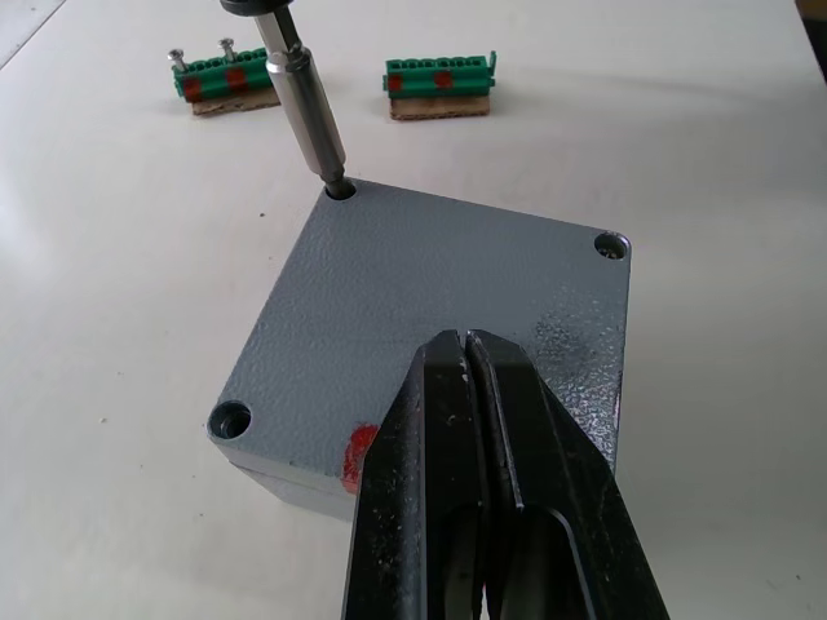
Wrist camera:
Question: From the camera, how far is the tiny silvery screw located at (x=176, y=54)? Give it in centimeters. No need to be exact. Say it as you would aloud.
Answer: Twenty-two centimetres.

Question: teleop here, will the green connector located at (x=467, y=76) fit between the pads at 4 centimetres open? Yes or no?
Answer: Yes.

